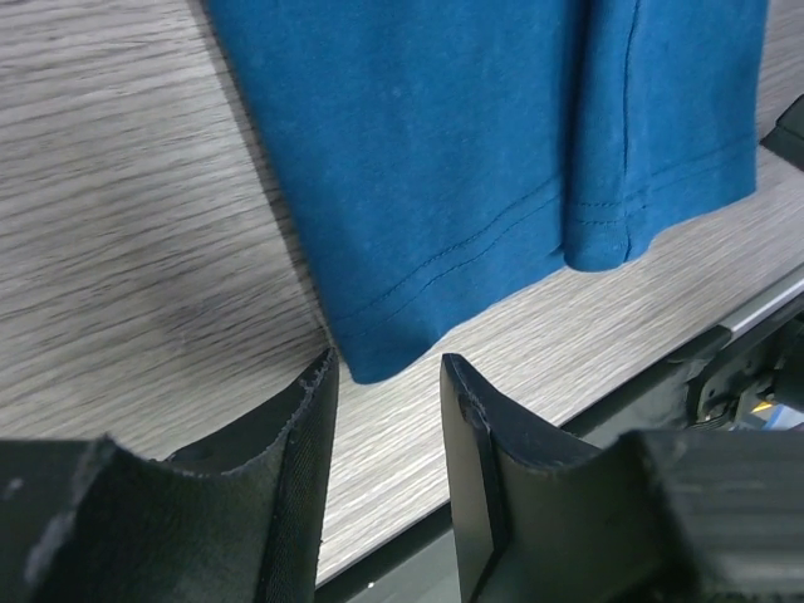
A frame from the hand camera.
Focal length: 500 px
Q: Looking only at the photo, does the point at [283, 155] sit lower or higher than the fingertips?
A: Higher.
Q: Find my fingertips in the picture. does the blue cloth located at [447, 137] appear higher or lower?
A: Higher.
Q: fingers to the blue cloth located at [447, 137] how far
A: 0.068 metres.
